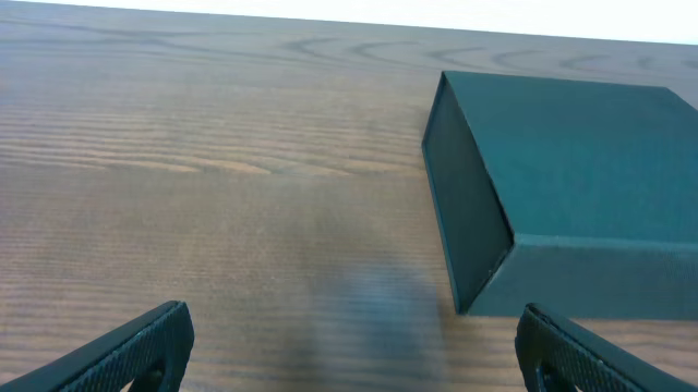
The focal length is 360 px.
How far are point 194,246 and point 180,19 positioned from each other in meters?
0.417

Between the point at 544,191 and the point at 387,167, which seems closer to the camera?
the point at 544,191

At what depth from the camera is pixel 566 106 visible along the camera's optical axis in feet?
0.858

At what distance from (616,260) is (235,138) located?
1.010 ft

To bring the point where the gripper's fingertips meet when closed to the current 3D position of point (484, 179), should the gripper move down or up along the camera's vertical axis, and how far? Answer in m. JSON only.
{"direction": "up", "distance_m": 0.043}

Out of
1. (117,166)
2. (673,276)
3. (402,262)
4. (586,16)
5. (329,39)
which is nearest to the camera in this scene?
(673,276)

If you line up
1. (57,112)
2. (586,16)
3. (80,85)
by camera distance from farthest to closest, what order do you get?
(586,16), (80,85), (57,112)

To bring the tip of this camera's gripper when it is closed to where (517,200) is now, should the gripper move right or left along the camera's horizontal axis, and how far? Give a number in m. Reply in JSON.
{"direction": "right", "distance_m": 0.088}

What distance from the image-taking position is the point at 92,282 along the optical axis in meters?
0.229

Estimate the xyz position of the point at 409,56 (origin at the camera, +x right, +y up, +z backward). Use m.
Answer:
(0.080, 0.195, -0.492)

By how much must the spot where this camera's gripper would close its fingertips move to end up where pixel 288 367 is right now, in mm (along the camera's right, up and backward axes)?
(-36, -66, -110)

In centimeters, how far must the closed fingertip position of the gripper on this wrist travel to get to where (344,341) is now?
13.5

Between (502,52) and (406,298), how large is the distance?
1.460ft

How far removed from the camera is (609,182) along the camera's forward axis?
204 mm

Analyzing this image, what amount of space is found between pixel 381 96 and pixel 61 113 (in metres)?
0.328

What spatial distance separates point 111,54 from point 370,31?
1.146 ft

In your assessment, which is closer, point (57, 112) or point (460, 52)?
point (57, 112)

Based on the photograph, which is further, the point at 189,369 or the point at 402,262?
the point at 402,262

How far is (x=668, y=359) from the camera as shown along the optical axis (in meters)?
0.227

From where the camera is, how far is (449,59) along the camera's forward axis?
495mm

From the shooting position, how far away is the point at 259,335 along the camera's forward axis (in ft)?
0.708

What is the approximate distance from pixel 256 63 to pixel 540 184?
369 mm

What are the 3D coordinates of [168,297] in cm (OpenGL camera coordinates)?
(-11.8, -6.6, -22.7)

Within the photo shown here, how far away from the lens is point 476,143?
0.221m

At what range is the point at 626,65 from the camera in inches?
21.01

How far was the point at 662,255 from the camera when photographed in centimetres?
17.7

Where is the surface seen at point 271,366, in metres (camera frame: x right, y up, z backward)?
(-0.047, -0.099, -0.205)
